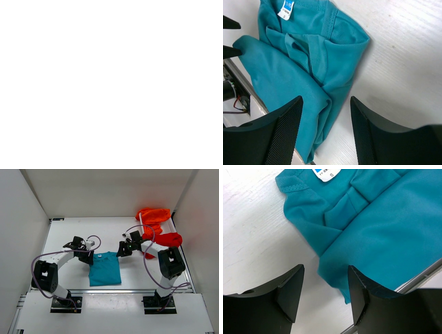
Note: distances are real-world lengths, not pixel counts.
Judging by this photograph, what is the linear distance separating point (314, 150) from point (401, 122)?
0.194m

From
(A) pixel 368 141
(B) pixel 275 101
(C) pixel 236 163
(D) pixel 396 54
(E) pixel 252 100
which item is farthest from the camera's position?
(E) pixel 252 100

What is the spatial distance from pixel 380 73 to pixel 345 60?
42 mm

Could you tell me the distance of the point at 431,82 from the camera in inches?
5.17

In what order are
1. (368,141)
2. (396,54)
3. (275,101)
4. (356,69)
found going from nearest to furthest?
1. (368,141)
2. (396,54)
3. (356,69)
4. (275,101)

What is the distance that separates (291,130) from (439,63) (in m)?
0.137

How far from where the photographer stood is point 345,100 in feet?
0.671

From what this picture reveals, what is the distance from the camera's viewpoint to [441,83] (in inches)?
5.00

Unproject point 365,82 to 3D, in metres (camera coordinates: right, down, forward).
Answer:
(0.041, 0.000, 0.175)

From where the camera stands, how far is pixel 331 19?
6.72 inches

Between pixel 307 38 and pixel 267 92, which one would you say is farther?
pixel 267 92

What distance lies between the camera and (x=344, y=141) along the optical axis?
232mm

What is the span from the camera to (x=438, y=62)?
0.124m

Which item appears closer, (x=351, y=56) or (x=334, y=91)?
(x=351, y=56)

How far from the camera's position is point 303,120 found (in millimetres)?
218

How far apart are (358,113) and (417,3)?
106 mm

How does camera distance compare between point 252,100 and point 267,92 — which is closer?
point 267,92

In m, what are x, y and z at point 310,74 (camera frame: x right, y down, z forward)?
(-0.034, -0.012, 0.217)

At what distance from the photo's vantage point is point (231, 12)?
14.02 inches

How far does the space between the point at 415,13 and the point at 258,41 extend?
0.787ft

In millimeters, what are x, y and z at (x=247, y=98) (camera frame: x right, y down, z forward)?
(-273, 52, 451)

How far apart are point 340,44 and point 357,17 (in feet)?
0.117

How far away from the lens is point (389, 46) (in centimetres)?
14.5
